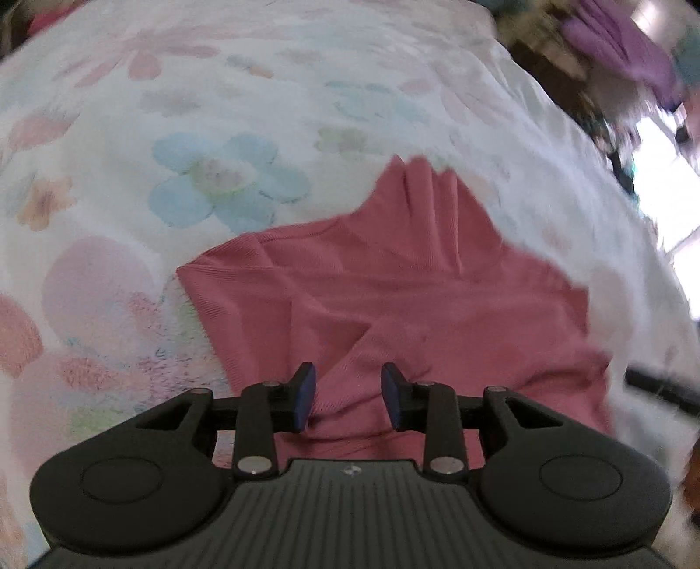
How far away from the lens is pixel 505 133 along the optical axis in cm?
52.0

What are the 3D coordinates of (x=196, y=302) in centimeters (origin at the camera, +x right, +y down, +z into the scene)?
(-9.9, 0.7, 19.6)

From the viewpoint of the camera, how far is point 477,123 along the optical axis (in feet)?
1.654

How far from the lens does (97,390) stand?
14.3 cm

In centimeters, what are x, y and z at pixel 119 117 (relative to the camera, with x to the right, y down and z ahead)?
(-26.3, -20.0, 26.6)

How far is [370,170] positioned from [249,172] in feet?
0.417

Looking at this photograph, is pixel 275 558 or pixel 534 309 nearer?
pixel 275 558

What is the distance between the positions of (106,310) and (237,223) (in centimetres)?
12.4

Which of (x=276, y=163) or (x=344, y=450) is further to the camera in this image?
(x=276, y=163)

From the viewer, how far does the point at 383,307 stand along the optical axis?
0.252 meters

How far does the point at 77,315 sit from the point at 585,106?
6.604ft

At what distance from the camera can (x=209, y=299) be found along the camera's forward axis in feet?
0.657

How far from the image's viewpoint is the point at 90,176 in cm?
21.9

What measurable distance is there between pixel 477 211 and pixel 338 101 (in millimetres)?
240

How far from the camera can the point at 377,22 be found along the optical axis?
726 millimetres

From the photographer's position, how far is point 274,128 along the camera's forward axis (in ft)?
1.062

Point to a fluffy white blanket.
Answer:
[175,110]

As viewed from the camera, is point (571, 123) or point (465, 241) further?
point (571, 123)
